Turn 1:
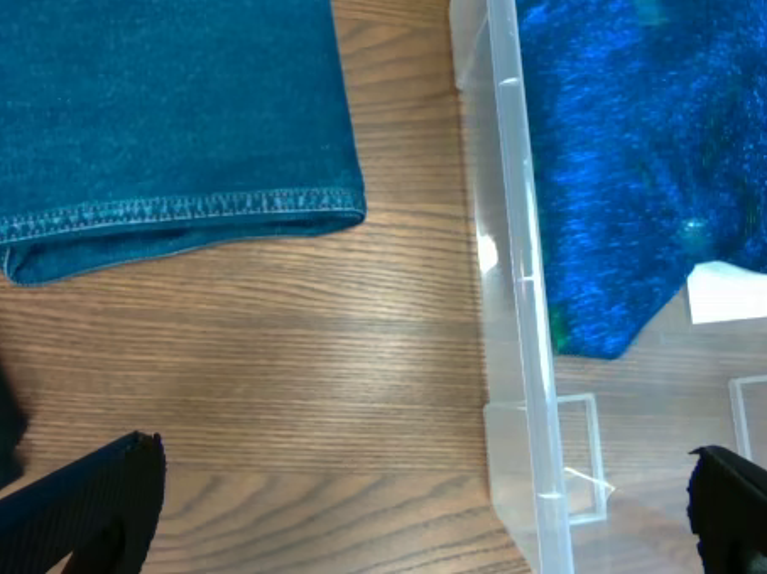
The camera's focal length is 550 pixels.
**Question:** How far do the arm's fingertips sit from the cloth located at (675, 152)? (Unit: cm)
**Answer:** 30.8 cm

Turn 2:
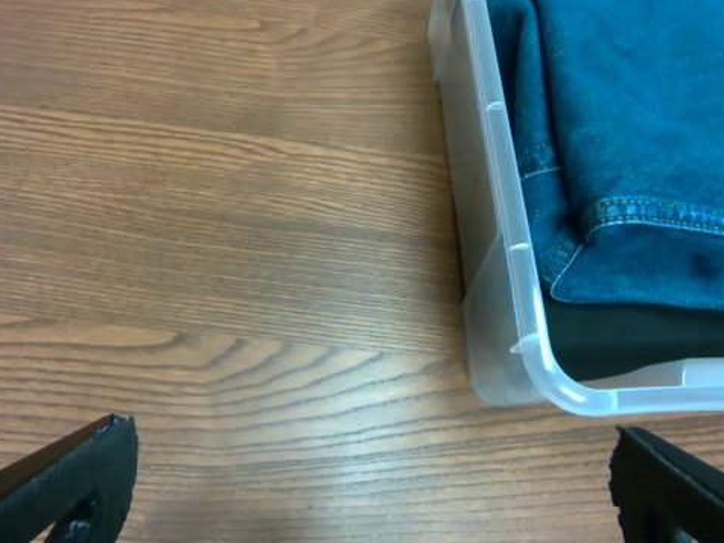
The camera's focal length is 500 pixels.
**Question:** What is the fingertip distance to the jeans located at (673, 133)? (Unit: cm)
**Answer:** 24.9 cm

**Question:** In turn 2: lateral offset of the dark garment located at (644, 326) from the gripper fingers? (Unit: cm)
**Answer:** 15.0 cm to the right

